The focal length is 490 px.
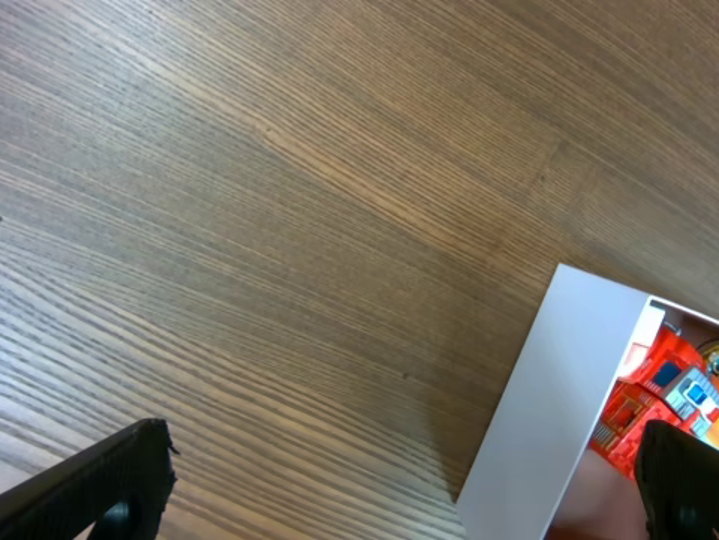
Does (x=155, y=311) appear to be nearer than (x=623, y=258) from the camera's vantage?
Yes

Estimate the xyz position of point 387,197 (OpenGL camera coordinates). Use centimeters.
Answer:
(1.7, 4.4, -29.4)

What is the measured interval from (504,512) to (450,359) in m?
0.10

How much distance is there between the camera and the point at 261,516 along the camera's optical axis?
32.4 cm

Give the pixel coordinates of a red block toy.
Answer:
(662, 405)

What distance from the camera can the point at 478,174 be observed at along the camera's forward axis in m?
0.30

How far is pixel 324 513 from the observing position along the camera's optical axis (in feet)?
1.08

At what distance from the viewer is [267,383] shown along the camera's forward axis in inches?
12.10

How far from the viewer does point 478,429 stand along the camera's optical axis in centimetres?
33.0

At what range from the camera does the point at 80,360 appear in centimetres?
29.3

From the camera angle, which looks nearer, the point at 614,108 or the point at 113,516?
the point at 113,516

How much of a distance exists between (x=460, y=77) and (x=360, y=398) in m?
0.21

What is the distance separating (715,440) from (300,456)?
0.850ft

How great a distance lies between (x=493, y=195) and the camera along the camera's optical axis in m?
0.30

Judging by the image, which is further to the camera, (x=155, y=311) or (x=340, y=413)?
(x=340, y=413)

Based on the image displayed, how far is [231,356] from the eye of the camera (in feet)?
0.99

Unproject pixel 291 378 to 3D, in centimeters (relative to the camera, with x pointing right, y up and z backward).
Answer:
(-4.2, -6.8, -30.8)

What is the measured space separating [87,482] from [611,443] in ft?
0.93
